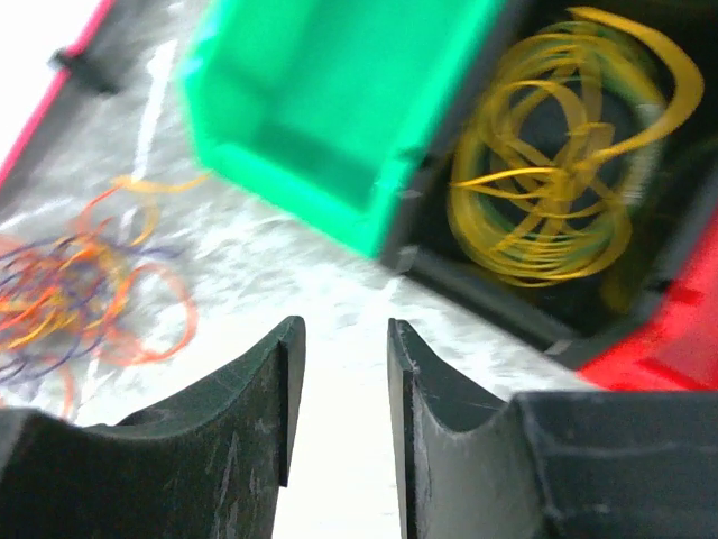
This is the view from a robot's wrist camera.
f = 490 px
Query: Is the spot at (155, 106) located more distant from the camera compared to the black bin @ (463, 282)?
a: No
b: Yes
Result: b
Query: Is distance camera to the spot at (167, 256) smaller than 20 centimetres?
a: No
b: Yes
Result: a
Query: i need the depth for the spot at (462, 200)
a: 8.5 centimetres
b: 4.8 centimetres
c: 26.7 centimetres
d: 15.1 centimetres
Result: c
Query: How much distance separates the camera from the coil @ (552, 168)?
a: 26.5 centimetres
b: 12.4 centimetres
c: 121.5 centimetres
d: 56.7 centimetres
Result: a
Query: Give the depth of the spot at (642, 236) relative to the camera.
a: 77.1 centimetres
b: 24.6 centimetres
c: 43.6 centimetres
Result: b
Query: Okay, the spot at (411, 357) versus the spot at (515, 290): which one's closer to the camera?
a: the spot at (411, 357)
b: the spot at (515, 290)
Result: a
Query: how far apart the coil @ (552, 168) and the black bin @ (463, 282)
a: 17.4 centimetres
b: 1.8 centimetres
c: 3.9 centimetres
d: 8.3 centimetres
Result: d
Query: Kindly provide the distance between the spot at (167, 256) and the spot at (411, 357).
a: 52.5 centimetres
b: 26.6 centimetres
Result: b
